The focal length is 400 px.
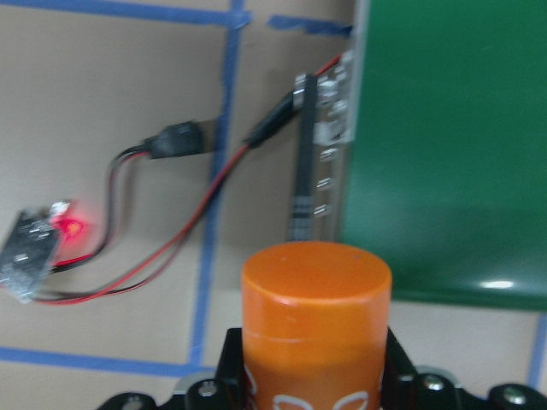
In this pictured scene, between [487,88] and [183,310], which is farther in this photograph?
[183,310]

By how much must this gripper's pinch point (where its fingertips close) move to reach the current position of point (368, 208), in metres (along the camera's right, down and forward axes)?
(0.035, -0.056, 0.043)

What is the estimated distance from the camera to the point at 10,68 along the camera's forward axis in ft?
0.851

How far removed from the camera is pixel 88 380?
0.275m

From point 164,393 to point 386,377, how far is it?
0.202 m

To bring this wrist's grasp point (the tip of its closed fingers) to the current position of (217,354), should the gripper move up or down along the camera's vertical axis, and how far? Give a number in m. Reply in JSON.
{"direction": "down", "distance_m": 0.046}

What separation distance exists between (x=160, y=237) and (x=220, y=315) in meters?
0.068

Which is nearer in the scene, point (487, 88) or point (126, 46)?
point (487, 88)

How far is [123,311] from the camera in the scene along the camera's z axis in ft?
0.890

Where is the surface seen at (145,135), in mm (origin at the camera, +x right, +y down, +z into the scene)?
(-88, -46, 265)

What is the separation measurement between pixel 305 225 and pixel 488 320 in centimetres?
15.4

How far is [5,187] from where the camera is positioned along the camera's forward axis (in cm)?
26.4

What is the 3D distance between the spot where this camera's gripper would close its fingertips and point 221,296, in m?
0.123

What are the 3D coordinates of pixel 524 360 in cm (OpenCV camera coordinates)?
(17.5, 11.0, 27.9)

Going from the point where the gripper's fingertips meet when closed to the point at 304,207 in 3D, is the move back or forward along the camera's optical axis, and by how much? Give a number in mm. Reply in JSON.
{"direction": "forward", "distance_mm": 72}

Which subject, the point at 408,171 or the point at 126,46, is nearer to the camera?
the point at 408,171

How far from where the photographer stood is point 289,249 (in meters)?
0.147

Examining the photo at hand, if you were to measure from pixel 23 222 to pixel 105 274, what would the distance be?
0.064 meters

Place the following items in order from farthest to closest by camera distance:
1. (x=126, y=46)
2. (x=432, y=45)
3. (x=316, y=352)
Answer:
(x=126, y=46) > (x=432, y=45) > (x=316, y=352)

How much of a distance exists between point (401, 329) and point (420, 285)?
0.277 feet

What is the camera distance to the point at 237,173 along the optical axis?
26.7 centimetres

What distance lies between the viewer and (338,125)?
0.722 ft

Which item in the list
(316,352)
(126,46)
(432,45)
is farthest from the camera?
(126,46)

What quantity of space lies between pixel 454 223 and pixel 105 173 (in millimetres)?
218

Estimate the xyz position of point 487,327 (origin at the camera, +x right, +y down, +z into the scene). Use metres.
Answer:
(0.147, 0.086, 0.276)

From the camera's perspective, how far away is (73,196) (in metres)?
0.266

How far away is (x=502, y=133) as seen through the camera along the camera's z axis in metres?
0.203
